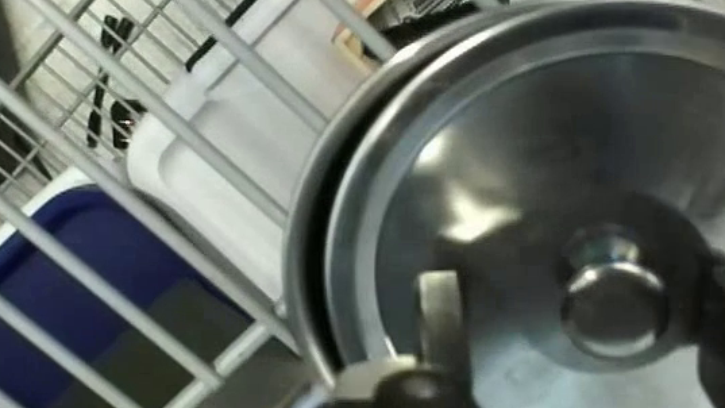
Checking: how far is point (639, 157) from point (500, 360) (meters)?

It comes to 0.044 m.

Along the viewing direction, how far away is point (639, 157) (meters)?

Estimated at 0.168 m.

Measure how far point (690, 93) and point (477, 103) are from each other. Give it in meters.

That's roughly 0.036 m.

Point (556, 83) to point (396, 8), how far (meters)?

That's roughly 0.417 m.

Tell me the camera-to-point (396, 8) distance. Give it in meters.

It's roughly 0.572 m from the lens.

